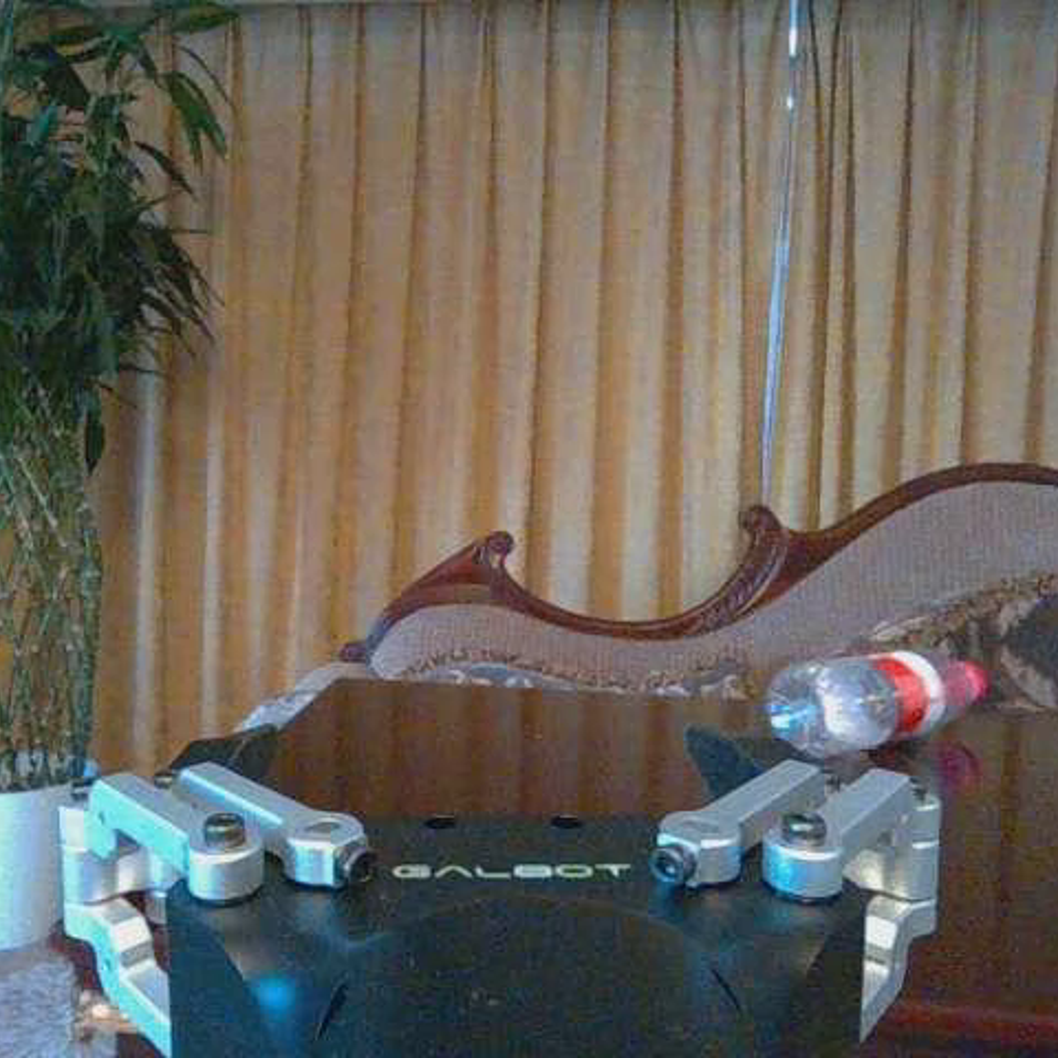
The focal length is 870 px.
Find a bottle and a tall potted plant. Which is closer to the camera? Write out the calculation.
Bottle: pixel (829, 706), depth ≈ 55.5 cm
Tall potted plant: pixel (18, 241), depth ≈ 173.6 cm
Compare the depths: 55.5 < 173.6
Closer to the camera: bottle
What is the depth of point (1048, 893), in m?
0.387
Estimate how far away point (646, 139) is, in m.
2.363
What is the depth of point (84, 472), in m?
2.067
